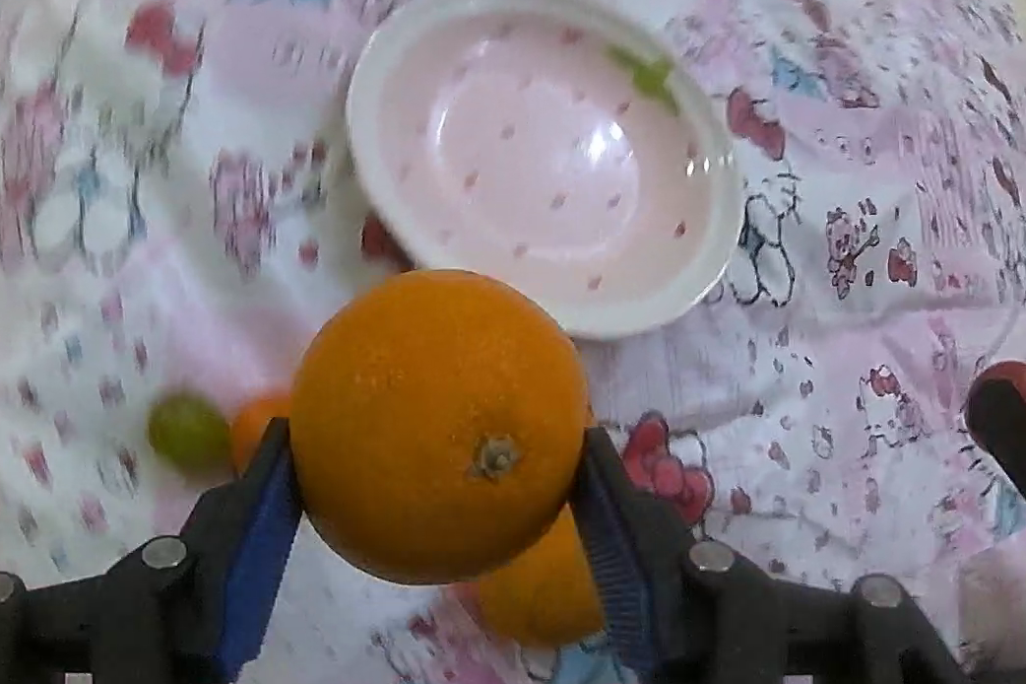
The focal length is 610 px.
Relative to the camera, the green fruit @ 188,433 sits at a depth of 20cm.
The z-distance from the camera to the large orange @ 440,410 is 10cm.
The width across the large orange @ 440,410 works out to 5cm.
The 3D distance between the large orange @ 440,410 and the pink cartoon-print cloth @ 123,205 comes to 20cm.
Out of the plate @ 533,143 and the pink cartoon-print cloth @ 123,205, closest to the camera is the pink cartoon-print cloth.
